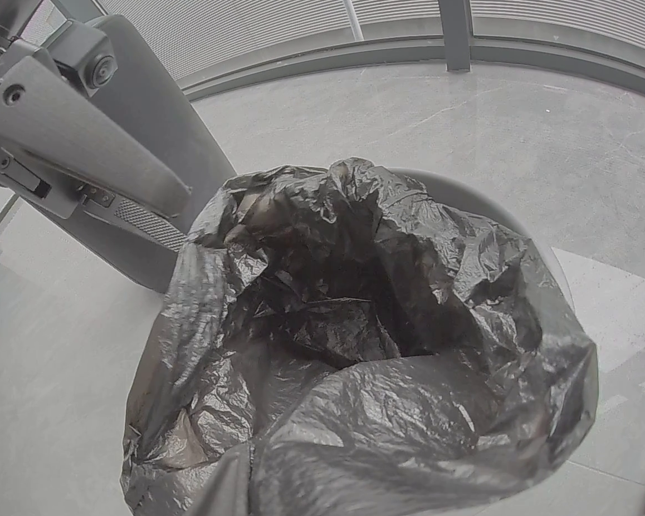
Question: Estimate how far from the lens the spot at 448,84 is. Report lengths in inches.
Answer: It's roughly 27.7 in from the lens.

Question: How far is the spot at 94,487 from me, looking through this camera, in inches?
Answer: Roughly 12.1 in from the viewpoint.

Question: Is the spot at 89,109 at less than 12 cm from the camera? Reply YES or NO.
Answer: YES

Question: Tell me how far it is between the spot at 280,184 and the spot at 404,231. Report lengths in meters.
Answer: Around 0.078 m.

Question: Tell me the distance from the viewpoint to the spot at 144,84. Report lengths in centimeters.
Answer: Around 30.8 cm.

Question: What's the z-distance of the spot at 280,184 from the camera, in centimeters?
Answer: The camera is 16.6 cm from the spot at 280,184.

